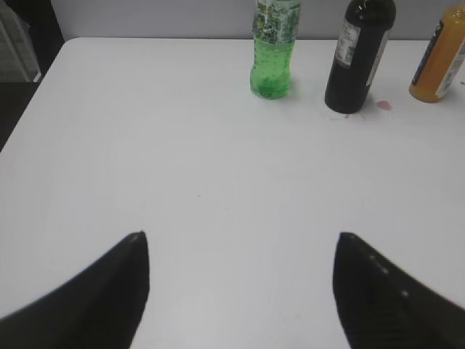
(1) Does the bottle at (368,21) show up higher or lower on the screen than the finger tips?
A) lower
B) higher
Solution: B) higher
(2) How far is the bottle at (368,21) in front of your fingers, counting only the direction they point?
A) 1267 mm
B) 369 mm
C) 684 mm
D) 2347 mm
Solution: B) 369 mm
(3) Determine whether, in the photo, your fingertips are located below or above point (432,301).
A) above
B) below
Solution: A) above
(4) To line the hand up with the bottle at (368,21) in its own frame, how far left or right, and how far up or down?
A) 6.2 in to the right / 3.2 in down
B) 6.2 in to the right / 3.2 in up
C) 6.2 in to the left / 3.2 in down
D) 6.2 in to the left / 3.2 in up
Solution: B) 6.2 in to the right / 3.2 in up
